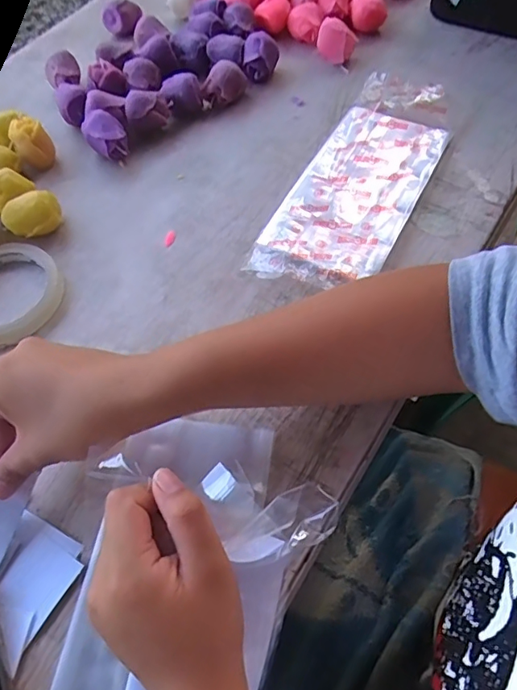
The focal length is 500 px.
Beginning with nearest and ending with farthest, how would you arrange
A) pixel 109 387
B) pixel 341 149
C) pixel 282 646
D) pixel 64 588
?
pixel 109 387 → pixel 64 588 → pixel 282 646 → pixel 341 149

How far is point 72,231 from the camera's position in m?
0.45

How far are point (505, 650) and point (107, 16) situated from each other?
0.69 metres

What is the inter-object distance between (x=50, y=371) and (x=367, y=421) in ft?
0.69

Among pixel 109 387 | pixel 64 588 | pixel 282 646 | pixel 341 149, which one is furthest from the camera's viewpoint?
pixel 341 149

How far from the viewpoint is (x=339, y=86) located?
51.7cm

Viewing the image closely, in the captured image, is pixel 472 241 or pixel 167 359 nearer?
pixel 167 359

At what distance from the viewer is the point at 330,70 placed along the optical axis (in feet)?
1.77

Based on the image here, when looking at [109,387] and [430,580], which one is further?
[430,580]

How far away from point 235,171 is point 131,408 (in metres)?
0.29

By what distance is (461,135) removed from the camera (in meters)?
0.47

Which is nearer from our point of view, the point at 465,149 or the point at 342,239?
the point at 342,239

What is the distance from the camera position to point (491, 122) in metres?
0.49

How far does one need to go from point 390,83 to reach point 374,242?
18.7 centimetres

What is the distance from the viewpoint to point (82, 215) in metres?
0.46

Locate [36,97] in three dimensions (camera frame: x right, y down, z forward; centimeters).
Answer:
(-24.4, -27.2, 55.2)

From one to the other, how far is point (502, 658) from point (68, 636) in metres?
0.23

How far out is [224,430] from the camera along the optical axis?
0.35 meters

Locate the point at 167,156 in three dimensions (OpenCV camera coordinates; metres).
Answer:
(-0.088, -0.181, 0.483)

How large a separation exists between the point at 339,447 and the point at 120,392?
0.512 ft

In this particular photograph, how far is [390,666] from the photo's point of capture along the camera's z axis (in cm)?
39.4

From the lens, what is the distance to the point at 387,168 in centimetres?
44.9

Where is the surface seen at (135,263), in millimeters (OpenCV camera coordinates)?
(-104, -69, 426)
